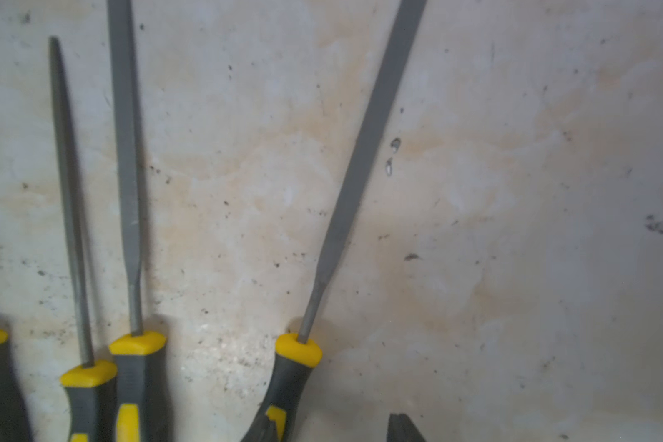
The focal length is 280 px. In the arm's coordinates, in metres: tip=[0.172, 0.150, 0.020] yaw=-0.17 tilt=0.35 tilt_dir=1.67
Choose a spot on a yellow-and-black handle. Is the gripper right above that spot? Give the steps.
Yellow-and-black handle: at (143, 421)
Where the gripper would land: (339, 395)
Gap right in the picture ≈ -0.068 m
Gap up in the picture ≈ -0.006 m
Picture right, in the arm's axes = (cos(yaw), sin(yaw)) = (cos(-0.17), sin(-0.17)) = (0.986, -0.169)
Picture up, in the arm's axes = (-sin(yaw), cos(yaw)) = (0.169, 0.986)
Move = gap right * picture right + gap up * picture up = -0.068 * (0.986, -0.169) + (-0.006) * (0.169, 0.986) = (-0.068, 0.006) m
New position = tip + move = (0.172, 0.150) + (-0.068, 0.006) = (0.104, 0.156) m
Distance to move = sqrt((-0.068)^2 + 0.006^2) = 0.068 m
Lined up (within 0.02 m)? 0.068 >= 0.02, so no
